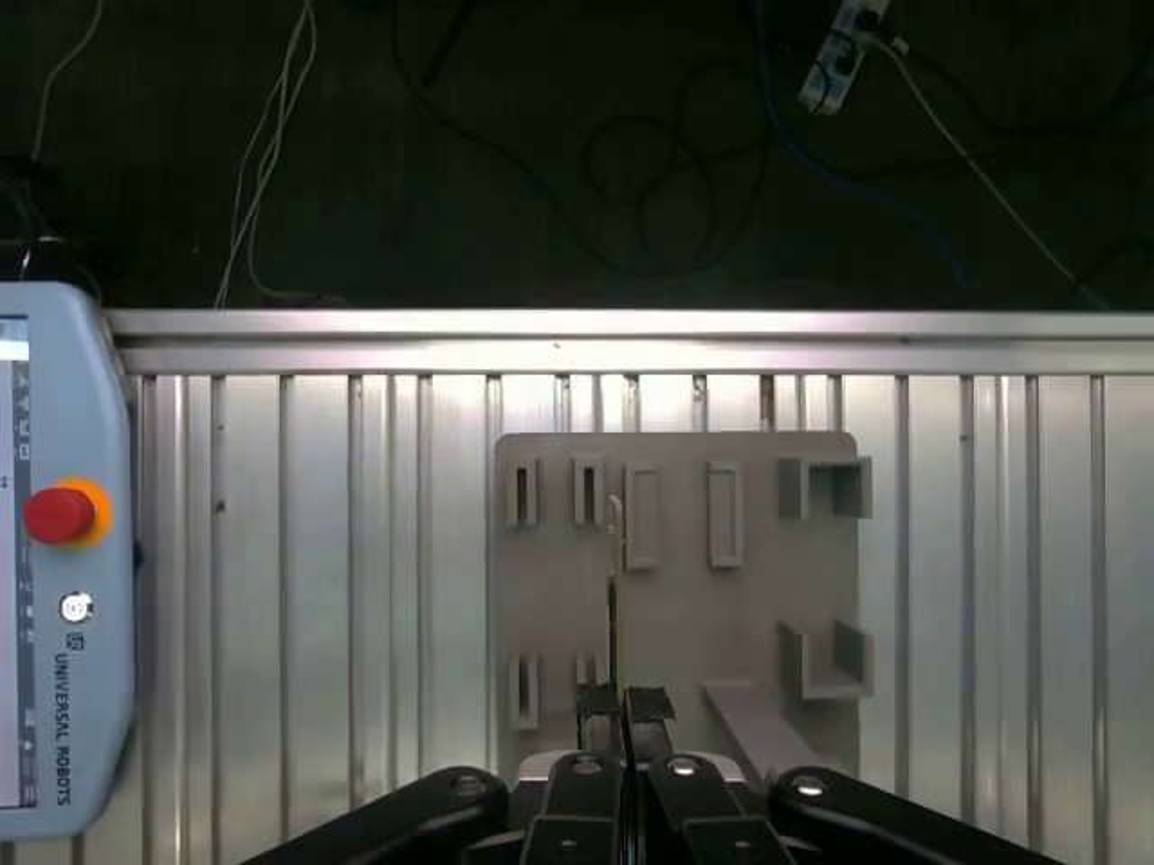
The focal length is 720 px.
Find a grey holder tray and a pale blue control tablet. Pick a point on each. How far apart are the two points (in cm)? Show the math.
Grey holder tray: at (740, 581), depth ~ 40.7 cm
Pale blue control tablet: at (65, 449), depth ~ 37.5 cm
Offset across the image ~ 37.2 cm
Depth offset = 40.7 - 37.5 = 3.2 cm
Total distance = sqrt(offset across the image**2 + depth offset**2) = sqrt(37.2**2 + 3.2**2) = 37.3 cm
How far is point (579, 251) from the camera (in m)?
1.246
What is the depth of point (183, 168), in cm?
124.3
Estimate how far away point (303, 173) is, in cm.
124.4
